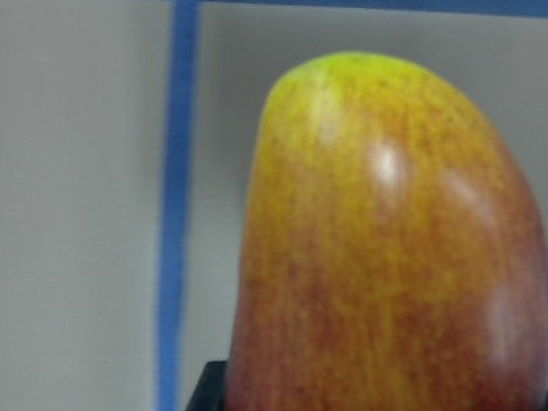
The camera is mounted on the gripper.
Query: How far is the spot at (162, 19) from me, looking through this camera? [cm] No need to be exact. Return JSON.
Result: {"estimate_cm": 23}
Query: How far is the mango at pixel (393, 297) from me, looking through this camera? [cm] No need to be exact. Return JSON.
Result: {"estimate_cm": 12}
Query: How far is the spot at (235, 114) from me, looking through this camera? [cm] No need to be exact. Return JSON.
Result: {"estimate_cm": 23}
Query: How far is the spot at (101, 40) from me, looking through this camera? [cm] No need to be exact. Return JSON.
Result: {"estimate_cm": 23}
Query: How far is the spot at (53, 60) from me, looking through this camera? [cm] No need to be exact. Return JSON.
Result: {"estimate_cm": 23}
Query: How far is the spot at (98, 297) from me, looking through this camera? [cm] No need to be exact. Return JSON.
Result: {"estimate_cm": 25}
